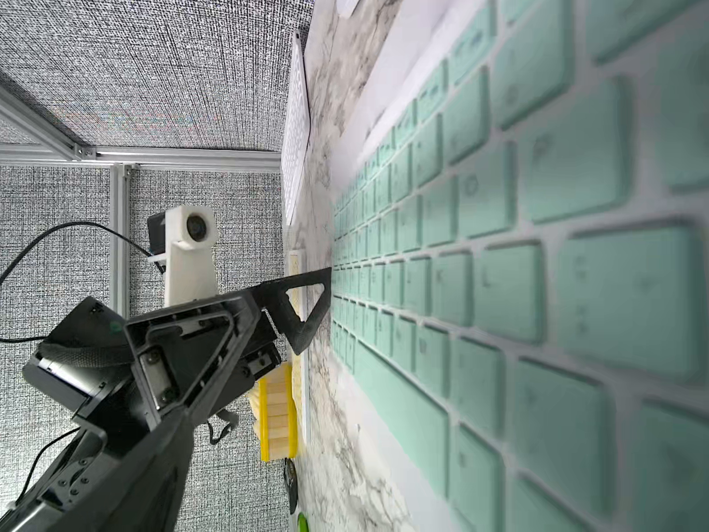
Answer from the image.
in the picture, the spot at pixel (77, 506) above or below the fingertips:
Below.
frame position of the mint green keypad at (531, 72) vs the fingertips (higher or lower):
Higher.
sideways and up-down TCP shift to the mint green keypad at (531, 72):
Right 4.8 centimeters; up 9.3 centimeters.
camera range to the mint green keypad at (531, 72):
6.5 centimeters.
